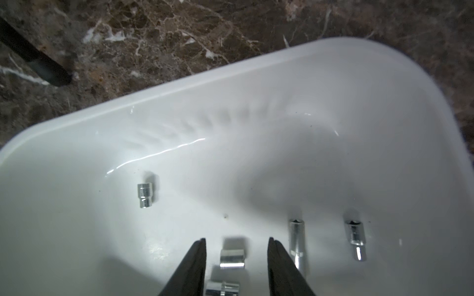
**Question:** Find the left/right offset of the short chrome socket at (232, 258) relative to the tips of the gripper.
**Answer:** About 0.3 cm to the left, I think.

**Question:** If the hand keeps moving straight where it points, how far until the fingertips are level with the white storage box at (230, 102)?
**Answer:** Approximately 4.9 cm.

**Question:** Give me the in-plane correction for aiming the gripper at the white storage box at (230, 102).
**Answer:** Translate 0.4 cm to the left and 6.6 cm up.

**Question:** How far in front of the end effector tip, along its axis, is the short chrome socket at (232, 258)?
**Answer:** Approx. 2.3 cm.

